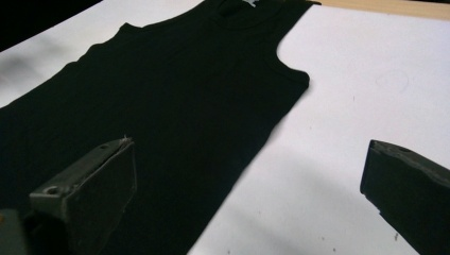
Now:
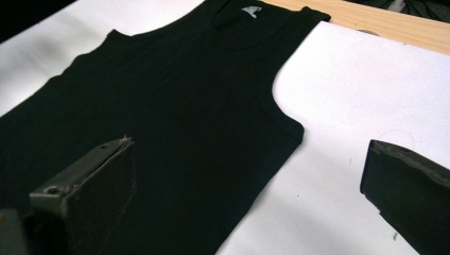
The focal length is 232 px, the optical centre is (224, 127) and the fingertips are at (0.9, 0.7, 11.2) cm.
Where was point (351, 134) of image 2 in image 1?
[352, 78]
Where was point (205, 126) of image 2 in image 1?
[218, 84]
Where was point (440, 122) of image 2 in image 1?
[429, 64]
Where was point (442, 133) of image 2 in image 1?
[431, 71]
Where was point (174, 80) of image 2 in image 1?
[185, 54]
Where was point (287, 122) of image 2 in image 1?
[293, 73]
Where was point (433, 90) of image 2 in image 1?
[419, 43]
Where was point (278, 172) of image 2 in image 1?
[290, 110]
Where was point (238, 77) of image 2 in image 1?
[244, 47]
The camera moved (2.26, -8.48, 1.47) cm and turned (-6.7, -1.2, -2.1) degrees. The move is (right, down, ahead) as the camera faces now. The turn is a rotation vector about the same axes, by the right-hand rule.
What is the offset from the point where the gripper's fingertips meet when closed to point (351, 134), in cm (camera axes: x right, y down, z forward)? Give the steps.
Match in image 1: (352, 78)
Lens distortion: small
Corrected for the turn = (352, 78) rotated by (6.7, 1.2, 2.1) degrees = (365, 53)
Parallax in y = 53 - 134 = -81 px
Pixels from centre = 53 - 127 = -74 px
Depth = (focal length * move down - pixels from centre * move ahead) / parallax = (232 * (-8.48) - (-74) * 1.47) / (-81) = (-1967.36 - (-108.78)) / (-81) = -1858.58 / (-81) = 22.9 cm
Right of the camera = (x - centre x) * depth / focal length = (351 - 224) * 22.9 / 232 = 12.5 cm
Down from the camera = (y - centre y) * depth / focal length = (134 - 127) * 22.9 / 232 = 0.7 cm
Offset = (right, down, depth) - fingertips = (12.5, 0.7, 22.9) - (0.9, 0.7, 11.2) = (11.6, 0.0, 11.7) cm
Between the fingers? no
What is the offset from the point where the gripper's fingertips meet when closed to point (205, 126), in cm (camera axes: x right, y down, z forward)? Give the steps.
Match in image 1: (218, 84)
Lens distortion: small
Corrected for the turn = (218, 84) rotated by (6.7, 1.2, 2.1) degrees = (225, 55)
Parallax in y = 55 - 126 = -71 px
Pixels from centre = 55 - 127 = -72 px
Depth = (focal length * move down - pixels from centre * move ahead) / parallax = (232 * (-8.48) - (-72) * 1.47) / (-71) = (-1967.36 - (-105.84)) / (-71) = -1861.52 / (-71) = 26.2 cm
Right of the camera = (x - centre x) * depth / focal length = (205 - 224) * 26.2 / 232 = -2.1 cm
Down from the camera = (y - centre y) * depth / focal length = (126 - 127) * 26.2 / 232 = -0.1 cm
Offset = (right, down, depth) - fingertips = (-2.1, -0.1, 26.2) - (0.9, 0.7, 11.2) = (-3.0, -0.8, 15.0) cm
Between the fingers? no
